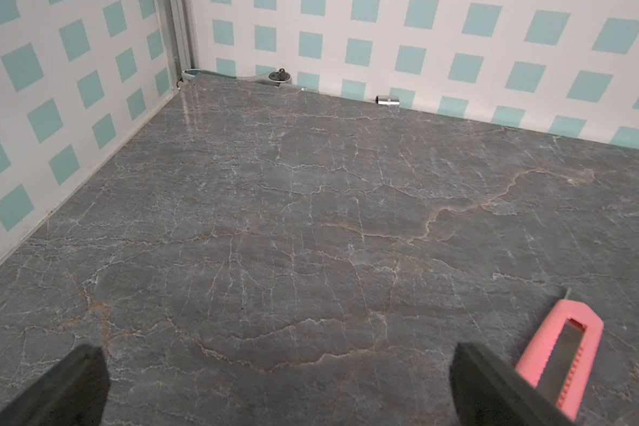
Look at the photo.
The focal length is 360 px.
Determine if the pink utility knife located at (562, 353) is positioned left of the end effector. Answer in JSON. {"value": false}
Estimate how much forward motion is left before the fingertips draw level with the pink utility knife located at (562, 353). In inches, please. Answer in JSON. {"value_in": 2.9}
